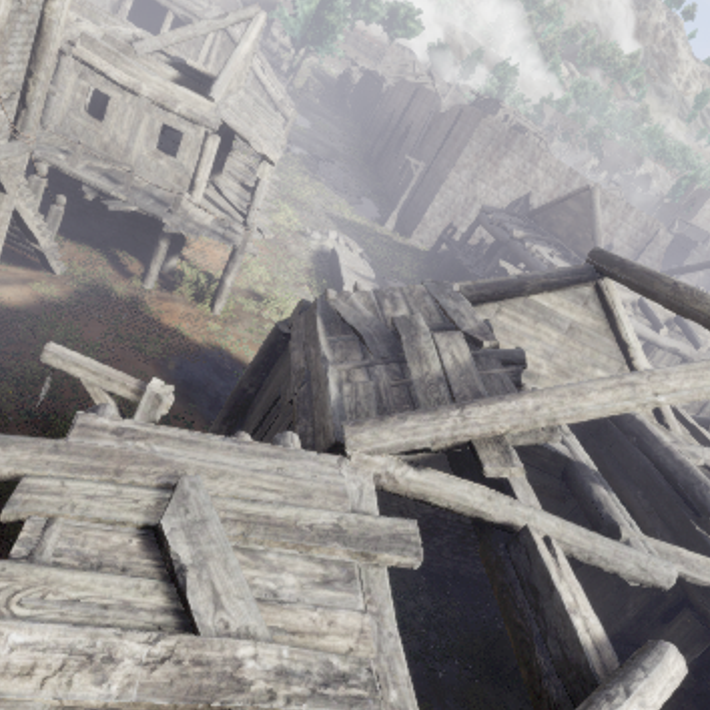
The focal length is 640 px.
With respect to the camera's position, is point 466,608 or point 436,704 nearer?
point 436,704

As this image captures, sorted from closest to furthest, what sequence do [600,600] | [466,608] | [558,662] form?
[558,662], [600,600], [466,608]

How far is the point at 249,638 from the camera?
4.32 metres

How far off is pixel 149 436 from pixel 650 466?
898 centimetres

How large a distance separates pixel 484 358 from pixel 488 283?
2983mm

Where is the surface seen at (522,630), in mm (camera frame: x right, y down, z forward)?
(1760, 2892, 6648)

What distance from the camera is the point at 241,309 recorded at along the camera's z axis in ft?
72.3

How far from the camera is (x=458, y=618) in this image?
553 inches

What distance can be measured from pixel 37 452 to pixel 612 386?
582 cm

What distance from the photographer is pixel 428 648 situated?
42.3ft

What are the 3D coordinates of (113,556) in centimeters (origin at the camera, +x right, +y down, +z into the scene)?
(-177, 148, 473)

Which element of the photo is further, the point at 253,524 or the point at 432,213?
the point at 432,213

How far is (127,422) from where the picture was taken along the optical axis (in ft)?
20.4

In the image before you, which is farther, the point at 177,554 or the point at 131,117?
the point at 131,117

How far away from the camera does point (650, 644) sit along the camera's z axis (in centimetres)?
608

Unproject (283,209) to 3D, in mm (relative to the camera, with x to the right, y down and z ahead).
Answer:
(-3746, -7700, 34218)

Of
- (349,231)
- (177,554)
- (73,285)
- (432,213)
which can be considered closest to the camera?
(177,554)

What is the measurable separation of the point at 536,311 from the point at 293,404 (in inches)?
214

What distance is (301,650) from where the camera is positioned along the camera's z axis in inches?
169

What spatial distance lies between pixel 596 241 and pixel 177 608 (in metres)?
28.4

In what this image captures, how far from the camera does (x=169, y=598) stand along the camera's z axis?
451cm

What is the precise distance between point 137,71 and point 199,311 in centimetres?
760

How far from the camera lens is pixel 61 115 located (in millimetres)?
20426
